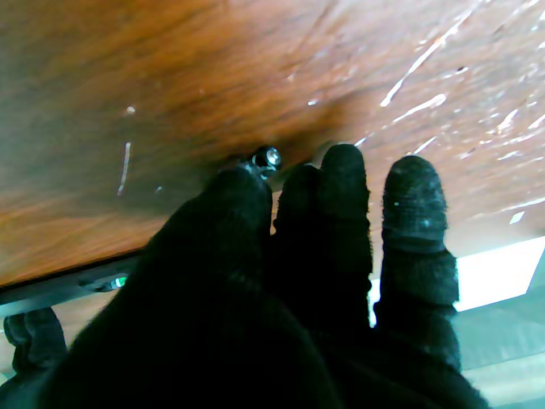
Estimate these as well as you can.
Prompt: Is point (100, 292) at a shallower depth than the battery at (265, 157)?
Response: no

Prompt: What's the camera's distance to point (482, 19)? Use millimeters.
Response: about 93 millimeters

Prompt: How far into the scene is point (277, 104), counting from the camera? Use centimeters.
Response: about 10.2 centimeters

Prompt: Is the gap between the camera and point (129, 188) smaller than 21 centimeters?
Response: yes

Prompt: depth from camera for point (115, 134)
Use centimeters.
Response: about 9.5 centimeters

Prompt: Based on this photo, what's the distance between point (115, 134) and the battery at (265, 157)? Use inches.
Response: about 2.1 inches

